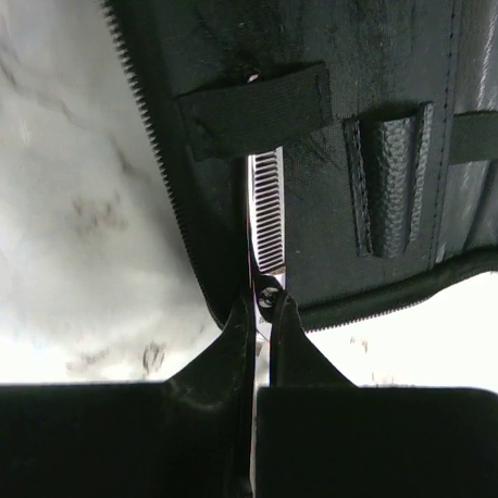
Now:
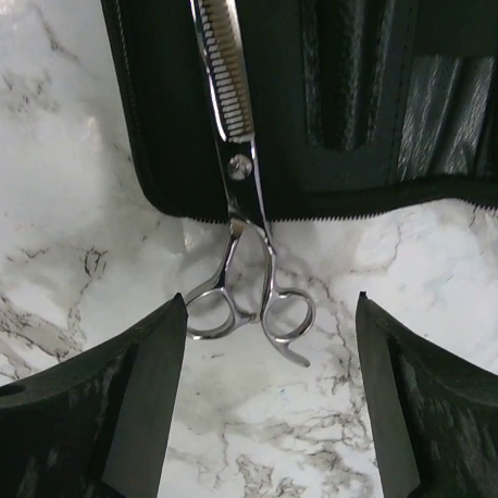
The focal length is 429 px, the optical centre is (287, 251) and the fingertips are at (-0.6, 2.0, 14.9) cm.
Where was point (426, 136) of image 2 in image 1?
[461, 224]
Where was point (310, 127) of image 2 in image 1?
[361, 243]
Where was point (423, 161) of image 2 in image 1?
[459, 242]
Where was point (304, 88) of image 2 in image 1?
[355, 214]
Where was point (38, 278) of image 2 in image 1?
[98, 378]
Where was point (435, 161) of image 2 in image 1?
[469, 240]
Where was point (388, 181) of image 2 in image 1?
[430, 266]
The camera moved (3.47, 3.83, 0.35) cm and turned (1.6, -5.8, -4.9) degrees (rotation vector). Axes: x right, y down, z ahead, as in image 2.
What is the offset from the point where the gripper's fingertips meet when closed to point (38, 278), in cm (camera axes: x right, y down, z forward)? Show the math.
Same point in image 1: (98, 378)
Lens distortion: small
Without the rotation = (98, 378) rotated by (-1.6, 5.8, 4.9) degrees = (136, 372)
Shift in x = 136 − 38 = 98 px
Pixels from centre = 136 − 287 = -151 px
Depth = (focal length × move right − pixels from centre × move ahead) / shift = (429 × 3.47 − (-151) × 0.35) / 98 = (1488.63 − (-52.85)) / 98 = 1541.48 / 98 = 15.7 cm
Right of the camera = (x − centre x) × depth / focal length = (38 − 287) × 15.7 / 429 = -9.1 cm
Down from the camera = (y − centre y) × depth / focal length = (278 − 251) × 15.7 / 429 = 1.0 cm
Offset = (right, down, depth) − fingertips = (-9.1, 1.0, 15.7) − (-0.6, 2.0, 14.9) = (-8.5, -1.0, 0.8) cm
If I closed now, would that point be between the fingertips? no
